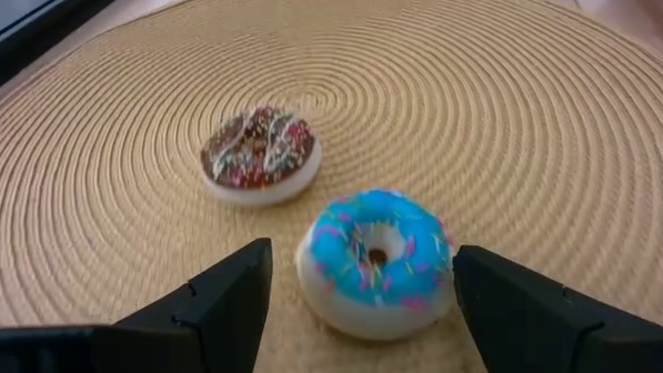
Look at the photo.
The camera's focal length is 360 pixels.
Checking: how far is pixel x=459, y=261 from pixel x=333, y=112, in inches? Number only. 4.2
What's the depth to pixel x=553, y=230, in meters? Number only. 0.126
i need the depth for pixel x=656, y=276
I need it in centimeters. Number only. 11.2
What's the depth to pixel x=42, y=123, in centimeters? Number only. 19.8
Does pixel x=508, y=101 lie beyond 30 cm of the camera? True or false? False
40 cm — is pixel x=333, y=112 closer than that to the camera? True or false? True
